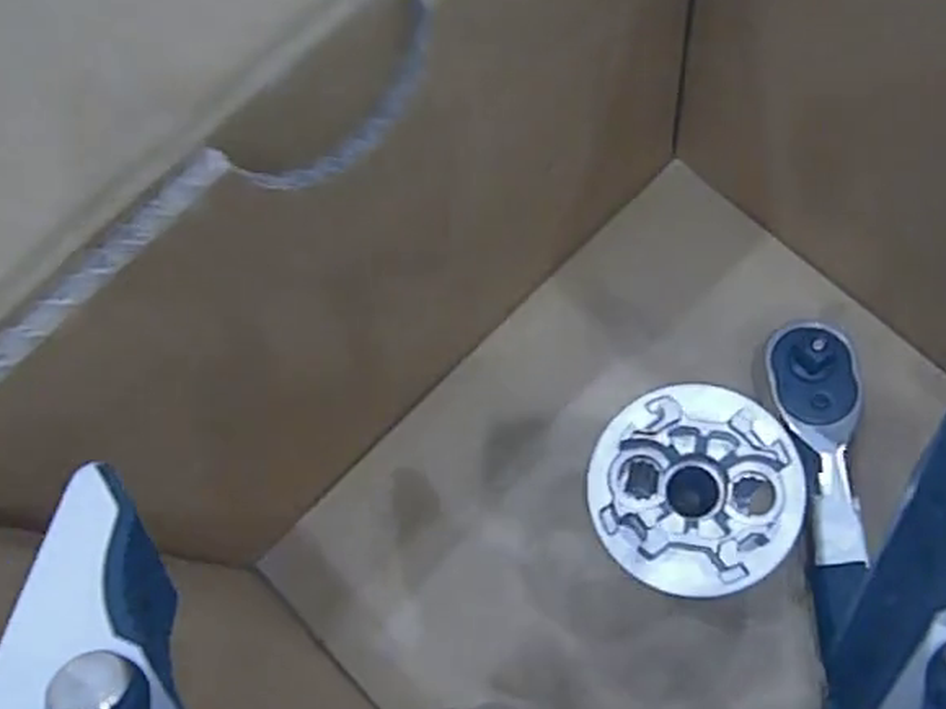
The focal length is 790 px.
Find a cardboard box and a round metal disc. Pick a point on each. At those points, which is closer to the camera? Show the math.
Cardboard box: pixel (258, 20), depth ~ 13.8 cm
Round metal disc: pixel (692, 473), depth ~ 22.1 cm
Compare the depths: 13.8 < 22.1
Closer to the camera: cardboard box
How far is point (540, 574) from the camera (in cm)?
26.5
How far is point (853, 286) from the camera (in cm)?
27.0
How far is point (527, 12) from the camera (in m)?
0.172
